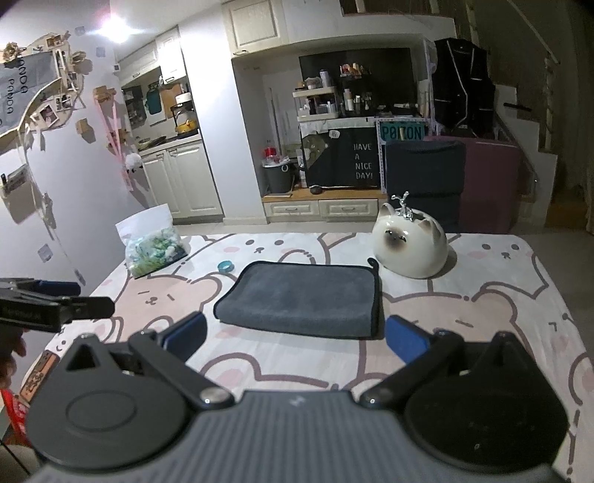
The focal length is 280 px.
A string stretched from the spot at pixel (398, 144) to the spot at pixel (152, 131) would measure 9.6 feet.
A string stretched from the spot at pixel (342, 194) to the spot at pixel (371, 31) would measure 4.4 feet.
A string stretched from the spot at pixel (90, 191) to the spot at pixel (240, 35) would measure 5.2 feet.
